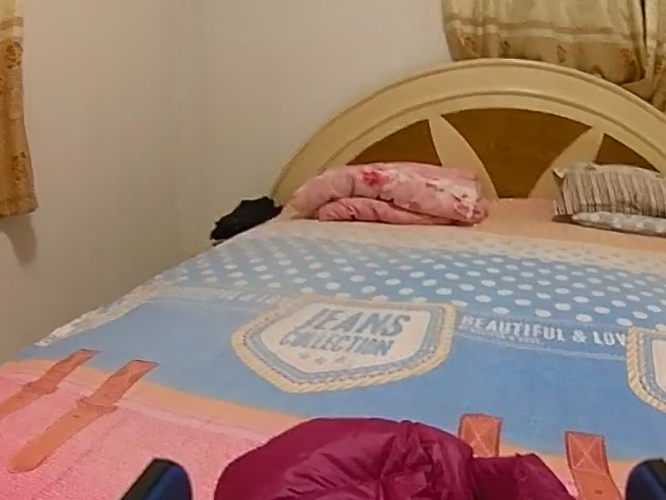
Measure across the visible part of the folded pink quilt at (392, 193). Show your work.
True span ~ 57.2 cm
Edges: (294, 192), (484, 195)
Apparent span = sqrt((484 - 294)**2 + (195 - 192)**2) = 190 px
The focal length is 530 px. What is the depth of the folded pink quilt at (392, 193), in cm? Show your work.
Distance from the camera = focal length * true span / apparent span = 530 * 57.2 / 190 = 159.6 cm
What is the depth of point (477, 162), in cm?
191.4
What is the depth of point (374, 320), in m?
0.833
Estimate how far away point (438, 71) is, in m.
1.832
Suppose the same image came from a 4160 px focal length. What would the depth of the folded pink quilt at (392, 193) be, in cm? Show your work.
Distance from the camera = focal length * true span / apparent span = 4160 * 57.2 / 190 = 1252.4 cm
